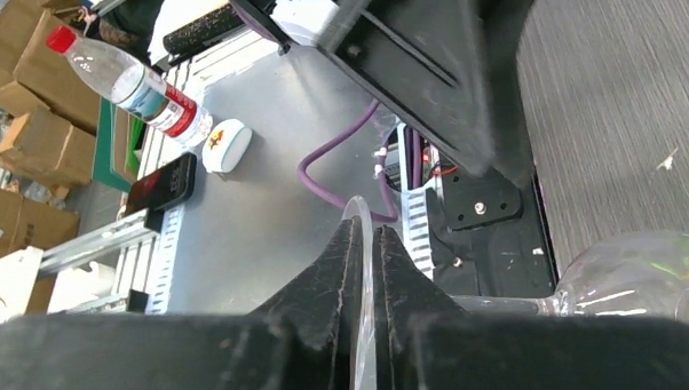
Determine whether the point at (647, 100) is positioned farther from the camera than the point at (317, 324).
A) No
B) Yes
=> B)
Which one is deeper in the image, the point at (169, 283) or the point at (69, 221)?
A) the point at (169, 283)
B) the point at (69, 221)
=> B)
how far away is the point at (135, 305) from the camera in this shot
A) 0.648 meters
B) 1.389 meters
C) 6.367 meters
D) 2.973 meters
=> A)
As seen in the photo, which lies farther from the camera: the point at (583, 334) or the point at (15, 100)?
A) the point at (15, 100)
B) the point at (583, 334)
=> A)
So how far is the point at (69, 221) from the point at (647, 100)?
A) 2.736 meters
B) 5.591 meters
=> A)
If I drew a straight line from the point at (169, 283) to the point at (135, 305), how long would it be?
A) 0.026 meters
B) 0.008 meters
C) 0.014 meters
D) 0.049 meters
=> D)
